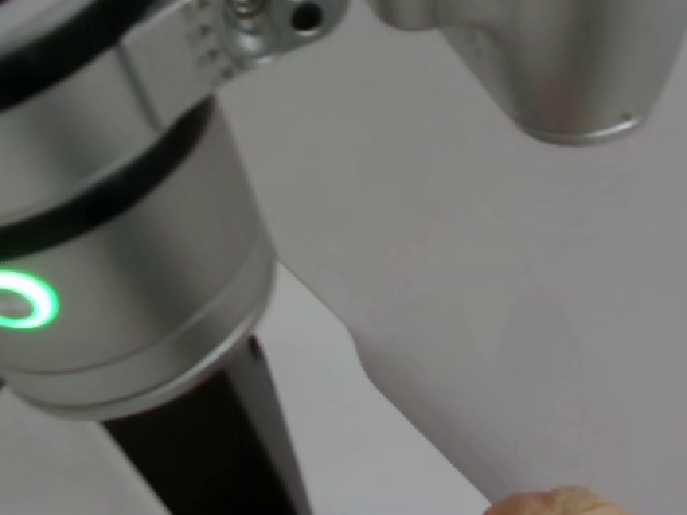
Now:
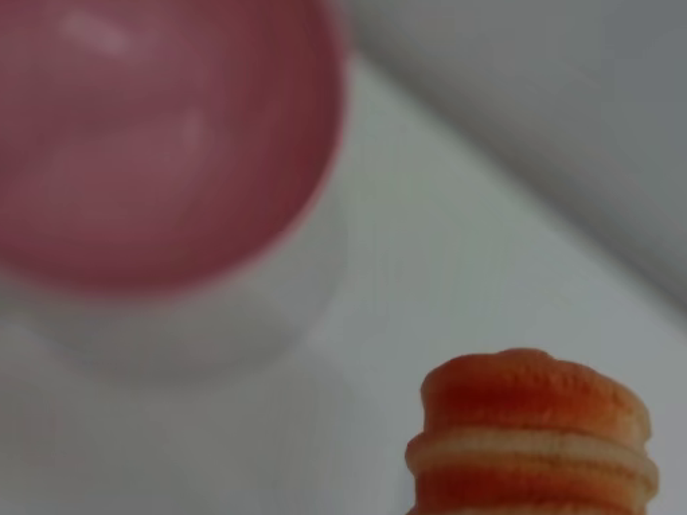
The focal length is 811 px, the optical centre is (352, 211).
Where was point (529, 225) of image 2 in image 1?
out of view
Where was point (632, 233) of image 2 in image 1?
out of view
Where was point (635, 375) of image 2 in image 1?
out of view
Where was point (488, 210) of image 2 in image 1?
out of view
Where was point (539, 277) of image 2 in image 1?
out of view
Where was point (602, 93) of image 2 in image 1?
out of view
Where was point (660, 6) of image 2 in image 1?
out of view
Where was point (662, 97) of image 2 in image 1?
out of view
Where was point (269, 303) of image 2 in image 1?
out of view
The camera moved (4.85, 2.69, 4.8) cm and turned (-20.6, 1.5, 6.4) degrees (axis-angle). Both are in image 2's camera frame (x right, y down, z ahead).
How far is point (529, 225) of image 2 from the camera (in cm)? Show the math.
In image 1: out of view, so can't triangulate
Depth ≈ 48.6 cm
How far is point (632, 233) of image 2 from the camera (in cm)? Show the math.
In image 1: out of view, so can't triangulate
Depth ≈ 46.1 cm
